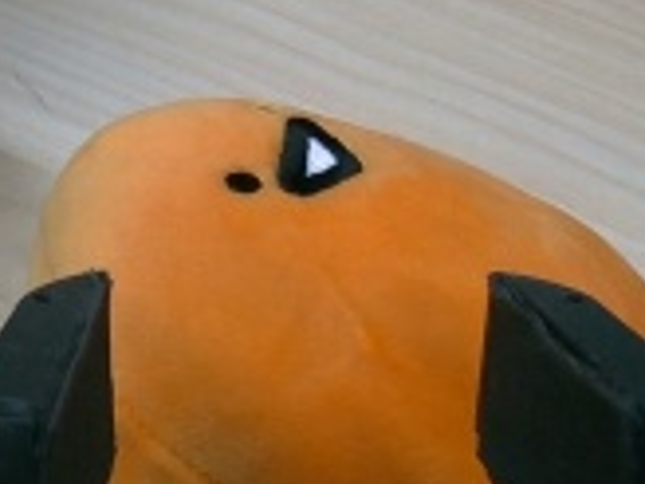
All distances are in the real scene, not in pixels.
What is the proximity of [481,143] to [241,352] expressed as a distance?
195mm

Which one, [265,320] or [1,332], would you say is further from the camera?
[265,320]

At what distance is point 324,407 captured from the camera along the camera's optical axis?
0.11m

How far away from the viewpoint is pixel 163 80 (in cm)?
29.3

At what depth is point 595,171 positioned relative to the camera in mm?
288

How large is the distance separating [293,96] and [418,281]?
18.6 cm

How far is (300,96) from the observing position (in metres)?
0.29

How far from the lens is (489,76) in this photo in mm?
305

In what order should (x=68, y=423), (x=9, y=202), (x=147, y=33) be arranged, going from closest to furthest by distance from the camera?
(x=68, y=423)
(x=9, y=202)
(x=147, y=33)

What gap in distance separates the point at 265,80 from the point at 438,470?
0.21 meters

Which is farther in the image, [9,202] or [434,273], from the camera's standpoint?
[9,202]

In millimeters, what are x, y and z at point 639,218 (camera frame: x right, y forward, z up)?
(97, 280, 7)

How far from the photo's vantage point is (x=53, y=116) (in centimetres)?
28.1

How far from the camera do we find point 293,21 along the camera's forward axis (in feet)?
1.02

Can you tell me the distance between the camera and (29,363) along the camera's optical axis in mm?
76

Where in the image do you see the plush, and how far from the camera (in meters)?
(296,261), 0.134 meters

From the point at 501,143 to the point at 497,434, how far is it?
205 mm

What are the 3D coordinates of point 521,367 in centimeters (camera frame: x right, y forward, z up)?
(2.0, 9.2, -1.3)
